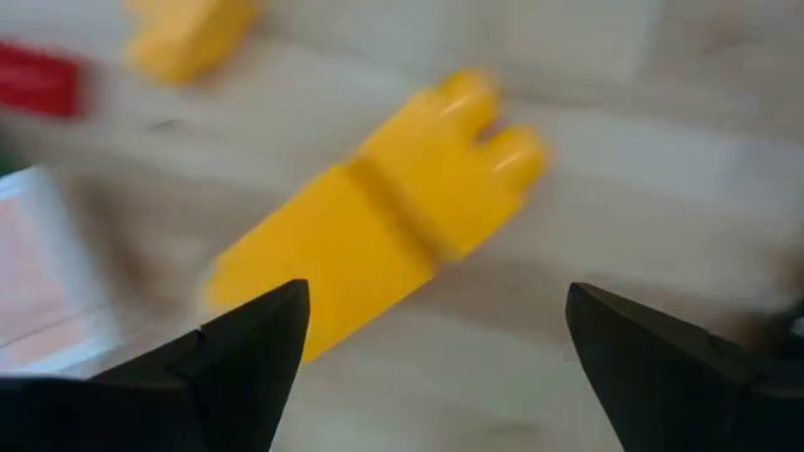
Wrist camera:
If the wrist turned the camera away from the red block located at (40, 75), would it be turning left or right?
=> right
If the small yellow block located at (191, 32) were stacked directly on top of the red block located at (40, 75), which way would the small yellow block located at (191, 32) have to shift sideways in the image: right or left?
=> left
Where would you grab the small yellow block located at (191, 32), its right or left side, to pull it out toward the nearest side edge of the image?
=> left
